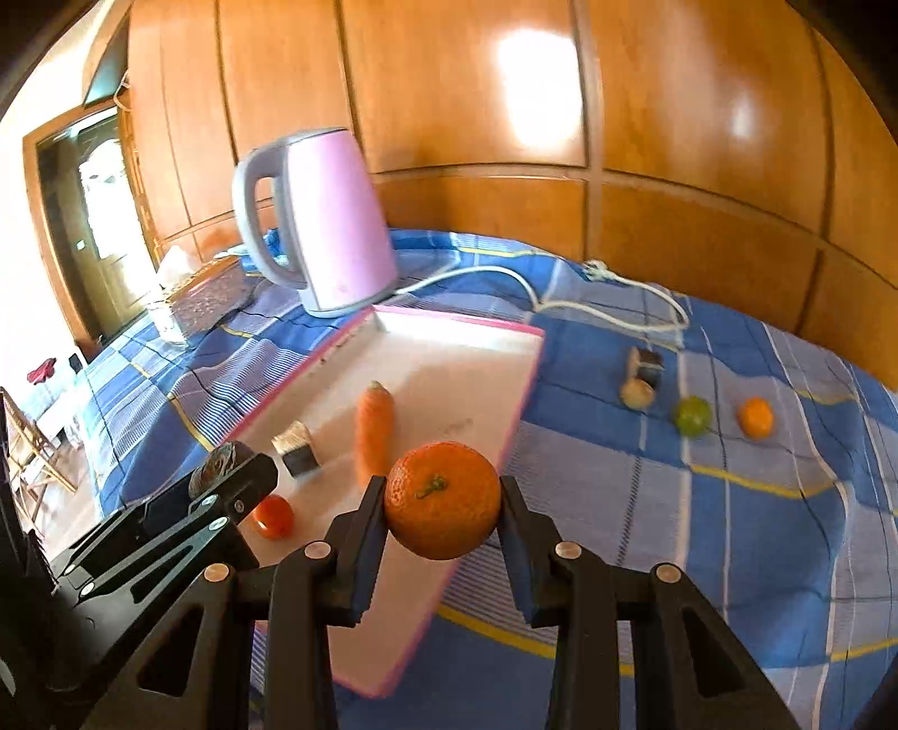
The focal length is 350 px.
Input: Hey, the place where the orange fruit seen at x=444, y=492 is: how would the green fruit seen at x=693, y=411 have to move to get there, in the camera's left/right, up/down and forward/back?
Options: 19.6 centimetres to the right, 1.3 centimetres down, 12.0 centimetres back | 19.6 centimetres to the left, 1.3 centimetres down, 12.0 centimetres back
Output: 19.6 centimetres to the left, 1.3 centimetres down, 12.0 centimetres back
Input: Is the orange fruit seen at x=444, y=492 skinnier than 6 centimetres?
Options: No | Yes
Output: Yes
